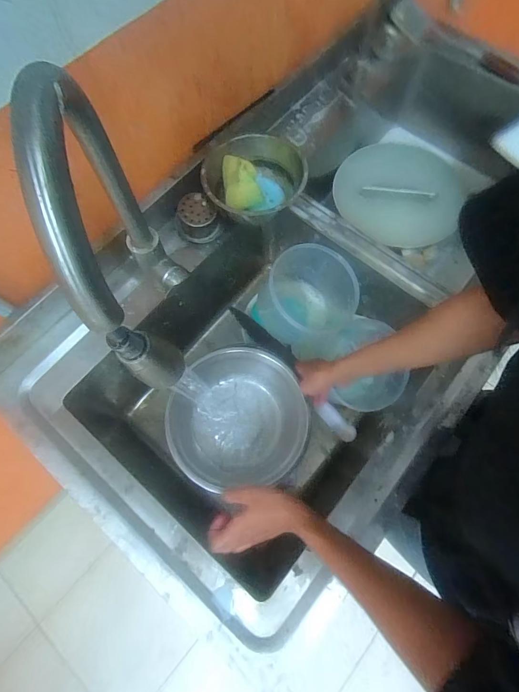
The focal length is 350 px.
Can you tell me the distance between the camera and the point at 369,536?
481mm

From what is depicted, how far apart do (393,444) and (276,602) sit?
0.260 metres

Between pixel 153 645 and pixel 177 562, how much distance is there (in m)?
0.851

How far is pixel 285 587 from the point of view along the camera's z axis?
46.5 centimetres

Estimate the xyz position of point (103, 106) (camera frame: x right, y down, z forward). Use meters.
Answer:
(-0.199, -0.306, 0.447)

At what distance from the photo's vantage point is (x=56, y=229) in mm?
209

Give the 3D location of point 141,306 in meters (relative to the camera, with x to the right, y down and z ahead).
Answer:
(-0.194, -0.066, 0.584)

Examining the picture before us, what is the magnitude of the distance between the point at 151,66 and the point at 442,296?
1.763ft

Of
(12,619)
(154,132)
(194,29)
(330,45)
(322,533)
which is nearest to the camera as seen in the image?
(322,533)

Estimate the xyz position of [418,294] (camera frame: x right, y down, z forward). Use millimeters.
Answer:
(268, -86, 596)

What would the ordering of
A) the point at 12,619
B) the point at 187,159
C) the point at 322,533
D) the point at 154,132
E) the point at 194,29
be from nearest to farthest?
the point at 322,533 → the point at 194,29 → the point at 154,132 → the point at 187,159 → the point at 12,619

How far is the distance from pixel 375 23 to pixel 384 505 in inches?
34.49

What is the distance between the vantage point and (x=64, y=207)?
21.0 centimetres

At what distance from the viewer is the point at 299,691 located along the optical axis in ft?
3.415

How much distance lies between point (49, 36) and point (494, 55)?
843mm

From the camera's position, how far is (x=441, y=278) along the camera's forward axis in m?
0.830

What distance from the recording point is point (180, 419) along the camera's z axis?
2.074 ft

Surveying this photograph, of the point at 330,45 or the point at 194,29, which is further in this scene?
the point at 330,45

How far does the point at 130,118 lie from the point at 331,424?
59.3cm

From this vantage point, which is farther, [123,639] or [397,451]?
[123,639]

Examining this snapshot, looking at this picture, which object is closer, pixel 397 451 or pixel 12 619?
pixel 397 451

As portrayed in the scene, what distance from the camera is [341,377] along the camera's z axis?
50.1 centimetres

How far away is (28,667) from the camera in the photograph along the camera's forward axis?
99.4cm
